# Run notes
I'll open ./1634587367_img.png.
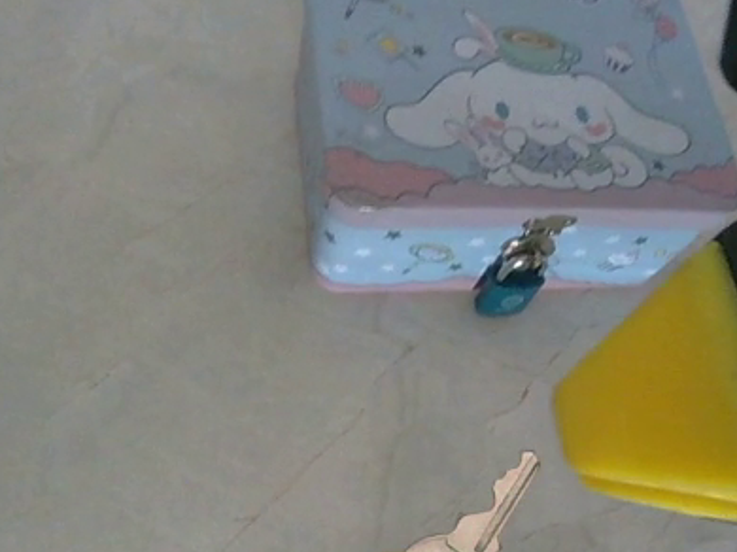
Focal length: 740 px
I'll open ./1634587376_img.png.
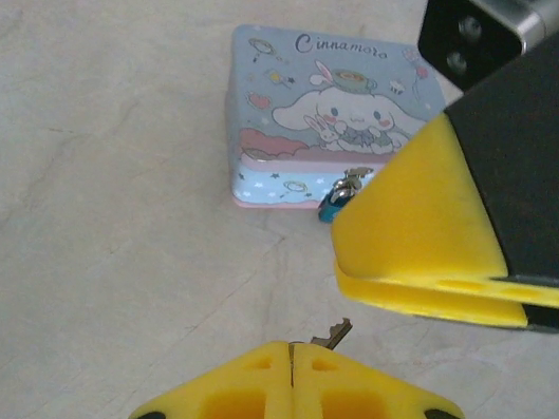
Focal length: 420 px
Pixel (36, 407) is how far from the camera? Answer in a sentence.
The distance from the camera to pixel (36, 407) is 24.7 cm.

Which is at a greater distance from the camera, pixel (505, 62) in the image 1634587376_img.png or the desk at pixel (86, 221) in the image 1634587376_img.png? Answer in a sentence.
Between pixel (505, 62) in the image 1634587376_img.png and the desk at pixel (86, 221) in the image 1634587376_img.png, the one lying at greater depth is the desk at pixel (86, 221) in the image 1634587376_img.png.

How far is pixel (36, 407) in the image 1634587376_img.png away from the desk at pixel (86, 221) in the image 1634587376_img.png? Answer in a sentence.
The distance from pixel (36, 407) in the image 1634587376_img.png to the desk at pixel (86, 221) in the image 1634587376_img.png is 12.4 cm.

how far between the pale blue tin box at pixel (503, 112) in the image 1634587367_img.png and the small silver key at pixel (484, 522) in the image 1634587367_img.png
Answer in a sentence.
Between the pale blue tin box at pixel (503, 112) in the image 1634587367_img.png and the small silver key at pixel (484, 522) in the image 1634587367_img.png, the distance is 16.4 cm.

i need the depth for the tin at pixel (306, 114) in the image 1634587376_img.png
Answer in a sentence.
Measured from the camera, the tin at pixel (306, 114) in the image 1634587376_img.png is 30.0 cm away.

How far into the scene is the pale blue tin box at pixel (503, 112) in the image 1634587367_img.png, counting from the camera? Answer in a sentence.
The photo places the pale blue tin box at pixel (503, 112) in the image 1634587367_img.png at a depth of 29.2 cm.

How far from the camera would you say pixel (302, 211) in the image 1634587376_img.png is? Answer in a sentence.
The distance between the camera and pixel (302, 211) in the image 1634587376_img.png comes out to 35.1 cm.

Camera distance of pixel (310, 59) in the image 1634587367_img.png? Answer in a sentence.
In camera coordinates, pixel (310, 59) in the image 1634587367_img.png has a depth of 29.8 cm.

